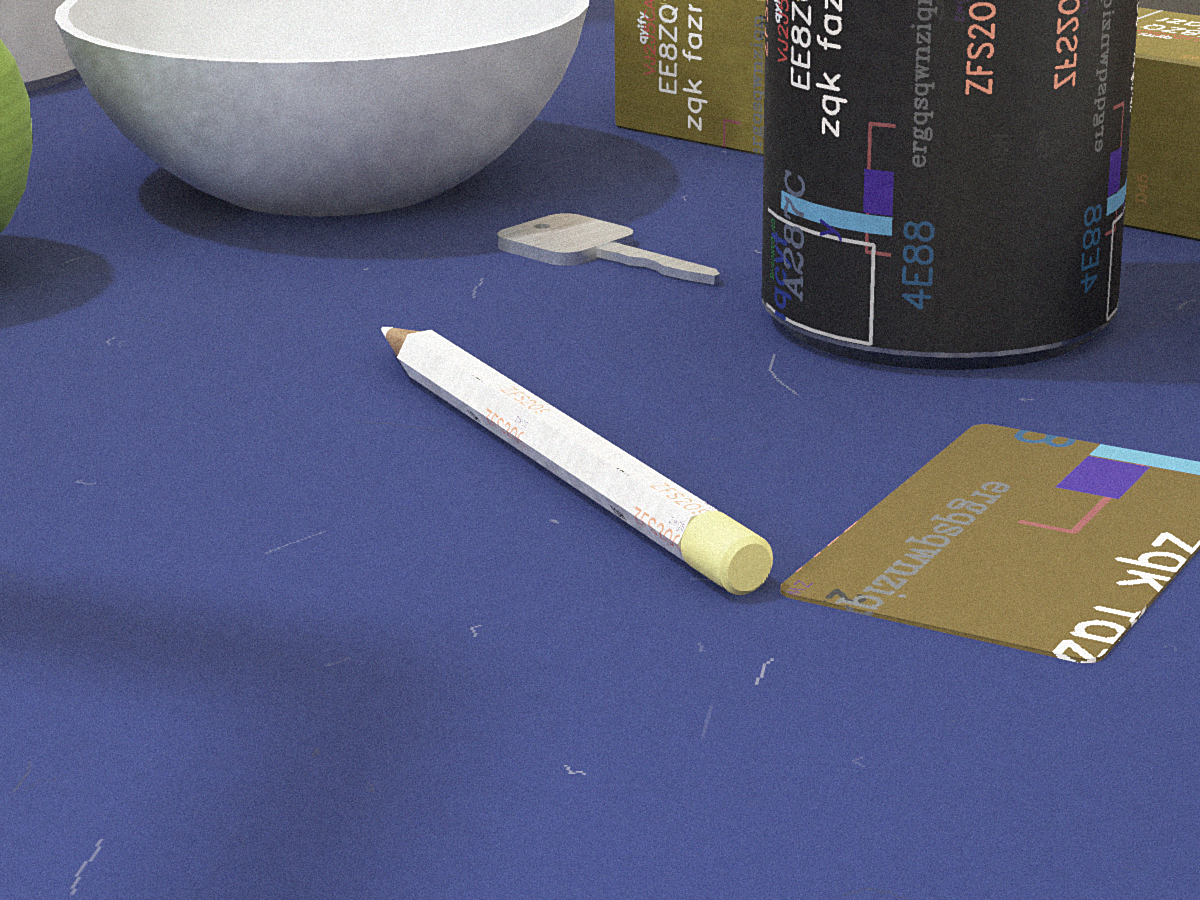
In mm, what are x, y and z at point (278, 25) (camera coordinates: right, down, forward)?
(-85, -113, 679)

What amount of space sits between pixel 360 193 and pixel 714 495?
0.18 metres

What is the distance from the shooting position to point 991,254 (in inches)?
19.52

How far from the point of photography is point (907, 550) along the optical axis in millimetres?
424

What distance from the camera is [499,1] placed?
667 mm

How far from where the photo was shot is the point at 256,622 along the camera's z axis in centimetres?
40.3

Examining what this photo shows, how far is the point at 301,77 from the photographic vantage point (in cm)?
56.7

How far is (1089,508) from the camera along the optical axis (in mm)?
440

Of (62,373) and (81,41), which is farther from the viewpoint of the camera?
(81,41)

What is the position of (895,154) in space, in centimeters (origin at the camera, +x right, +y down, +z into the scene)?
(5.7, -5.7, 49.1)

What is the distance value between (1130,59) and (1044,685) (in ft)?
0.56

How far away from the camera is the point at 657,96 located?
678 millimetres

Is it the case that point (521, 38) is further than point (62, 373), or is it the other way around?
point (521, 38)

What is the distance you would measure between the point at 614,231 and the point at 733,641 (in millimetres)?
211

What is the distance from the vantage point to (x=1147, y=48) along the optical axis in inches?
23.17

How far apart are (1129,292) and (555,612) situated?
201 mm
